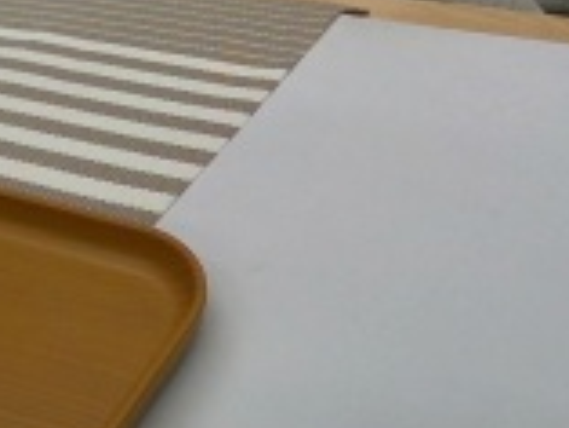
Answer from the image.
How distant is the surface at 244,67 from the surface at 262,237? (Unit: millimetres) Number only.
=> 134
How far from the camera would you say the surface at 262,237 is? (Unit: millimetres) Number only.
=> 266
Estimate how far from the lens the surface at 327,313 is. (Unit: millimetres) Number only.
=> 235
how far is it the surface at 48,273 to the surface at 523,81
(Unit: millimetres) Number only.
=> 233
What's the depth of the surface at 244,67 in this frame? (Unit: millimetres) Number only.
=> 375
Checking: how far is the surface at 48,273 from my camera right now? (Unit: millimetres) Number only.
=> 243
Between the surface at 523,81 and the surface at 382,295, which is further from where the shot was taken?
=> surface at 523,81
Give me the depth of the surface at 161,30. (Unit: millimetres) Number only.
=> 410
